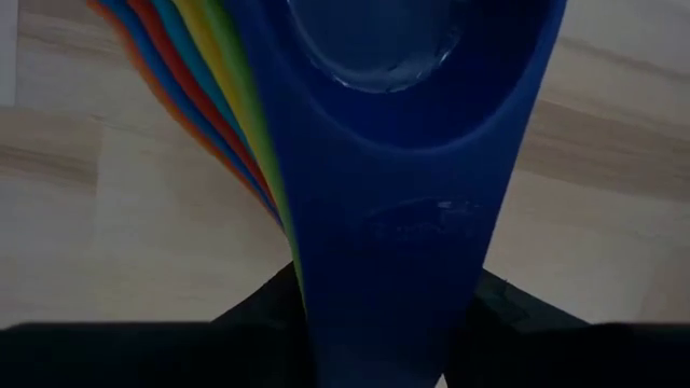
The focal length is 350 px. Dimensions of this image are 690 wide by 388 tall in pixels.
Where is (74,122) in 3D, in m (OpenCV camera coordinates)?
(-0.091, -0.025, 0.115)

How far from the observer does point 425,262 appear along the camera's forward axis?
6.4cm

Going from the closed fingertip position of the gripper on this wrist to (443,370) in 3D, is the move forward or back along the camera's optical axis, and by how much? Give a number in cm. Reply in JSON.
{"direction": "back", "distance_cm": 3.0}

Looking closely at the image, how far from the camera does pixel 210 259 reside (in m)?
0.13

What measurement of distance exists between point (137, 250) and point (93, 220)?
0.059 ft

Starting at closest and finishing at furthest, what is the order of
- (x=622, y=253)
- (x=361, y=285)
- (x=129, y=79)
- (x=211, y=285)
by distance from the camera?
(x=361, y=285) → (x=129, y=79) → (x=211, y=285) → (x=622, y=253)

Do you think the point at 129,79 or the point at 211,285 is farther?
the point at 211,285

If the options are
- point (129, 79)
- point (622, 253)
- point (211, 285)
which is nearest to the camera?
point (129, 79)

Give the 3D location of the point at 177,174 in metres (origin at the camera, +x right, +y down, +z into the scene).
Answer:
(-0.061, -0.008, 0.124)

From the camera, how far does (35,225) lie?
0.399ft

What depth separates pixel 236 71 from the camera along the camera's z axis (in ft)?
0.16

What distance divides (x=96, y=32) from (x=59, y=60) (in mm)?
15

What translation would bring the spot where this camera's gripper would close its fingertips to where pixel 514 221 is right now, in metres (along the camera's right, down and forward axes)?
(0.060, -0.009, 0.037)

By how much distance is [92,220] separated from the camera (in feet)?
0.41

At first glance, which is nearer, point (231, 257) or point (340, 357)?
point (340, 357)

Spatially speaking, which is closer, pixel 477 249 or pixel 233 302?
pixel 477 249

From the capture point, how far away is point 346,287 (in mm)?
64

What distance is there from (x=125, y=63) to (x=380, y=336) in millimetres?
115

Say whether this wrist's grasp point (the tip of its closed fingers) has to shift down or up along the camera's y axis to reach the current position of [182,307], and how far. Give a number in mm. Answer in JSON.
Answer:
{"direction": "down", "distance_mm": 24}

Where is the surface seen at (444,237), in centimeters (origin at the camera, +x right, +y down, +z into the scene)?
(1.7, 0.7, 6.2)

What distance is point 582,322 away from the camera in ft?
0.20

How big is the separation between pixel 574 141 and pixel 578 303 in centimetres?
7.7

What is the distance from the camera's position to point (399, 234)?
2.38 inches

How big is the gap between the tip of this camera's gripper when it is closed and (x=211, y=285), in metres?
0.07

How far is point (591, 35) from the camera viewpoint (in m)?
0.13

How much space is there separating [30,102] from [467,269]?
141 mm

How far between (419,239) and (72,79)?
123 mm
